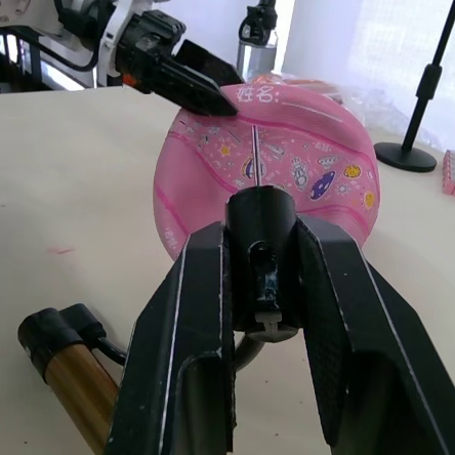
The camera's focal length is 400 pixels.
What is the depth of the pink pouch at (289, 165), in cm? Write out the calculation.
True span ~ 15.5 cm
Endpoints: (154, 175), (375, 159)
Apparent span = sqrt((375 - 154)**2 + (175 - 159)**2) = 222 px
Depth = focal length * true span / apparent span = 400 * 15.5 / 222 = 27.9 cm
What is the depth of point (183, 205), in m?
0.28
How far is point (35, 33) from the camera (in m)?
0.34
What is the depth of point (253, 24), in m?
0.80
